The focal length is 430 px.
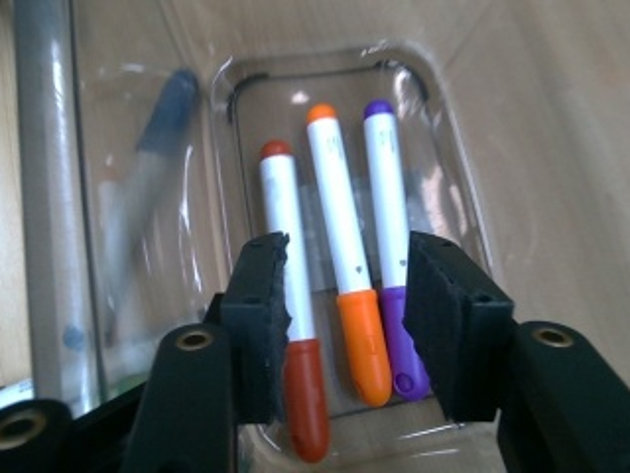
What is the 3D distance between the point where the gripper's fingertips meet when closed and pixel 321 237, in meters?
0.086

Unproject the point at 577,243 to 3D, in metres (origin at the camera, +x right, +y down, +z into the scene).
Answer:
(0.132, 0.003, 0.215)

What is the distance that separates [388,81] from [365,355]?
140 mm

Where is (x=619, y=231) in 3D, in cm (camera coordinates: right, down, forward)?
(15.5, -0.3, 21.8)

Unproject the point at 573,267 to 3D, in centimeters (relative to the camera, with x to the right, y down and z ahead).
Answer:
(12.8, 1.5, 21.2)

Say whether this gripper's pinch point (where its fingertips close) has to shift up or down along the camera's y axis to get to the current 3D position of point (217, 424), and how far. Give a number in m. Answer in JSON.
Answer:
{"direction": "down", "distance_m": 0.017}

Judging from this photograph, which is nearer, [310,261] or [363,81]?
[310,261]

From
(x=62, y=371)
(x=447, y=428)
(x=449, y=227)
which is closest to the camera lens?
(x=62, y=371)

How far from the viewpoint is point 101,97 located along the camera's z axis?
209 millimetres

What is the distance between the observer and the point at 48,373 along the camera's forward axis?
0.169 m

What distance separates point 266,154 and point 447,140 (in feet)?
0.307

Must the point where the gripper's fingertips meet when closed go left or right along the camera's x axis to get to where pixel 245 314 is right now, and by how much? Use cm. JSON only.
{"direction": "left", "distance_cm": 1.9}

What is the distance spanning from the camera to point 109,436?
6.3cm

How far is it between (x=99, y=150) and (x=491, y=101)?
0.201 meters

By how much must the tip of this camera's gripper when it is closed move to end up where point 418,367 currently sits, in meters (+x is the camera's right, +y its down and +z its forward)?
(0.035, 0.048, 0.065)

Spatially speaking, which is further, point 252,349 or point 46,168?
point 46,168

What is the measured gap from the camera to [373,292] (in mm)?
182

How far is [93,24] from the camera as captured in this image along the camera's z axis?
0.216 metres

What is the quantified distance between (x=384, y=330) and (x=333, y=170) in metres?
0.073

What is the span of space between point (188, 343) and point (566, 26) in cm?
27.4

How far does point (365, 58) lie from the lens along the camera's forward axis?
22.6cm

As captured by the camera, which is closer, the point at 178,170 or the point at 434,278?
the point at 434,278

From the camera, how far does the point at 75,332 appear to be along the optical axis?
17.1 centimetres

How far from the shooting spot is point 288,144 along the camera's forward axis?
0.209 m

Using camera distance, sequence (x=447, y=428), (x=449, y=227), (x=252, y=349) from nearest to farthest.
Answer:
(x=252, y=349)
(x=447, y=428)
(x=449, y=227)

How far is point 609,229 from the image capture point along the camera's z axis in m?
0.218

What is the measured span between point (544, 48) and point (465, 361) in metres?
0.230
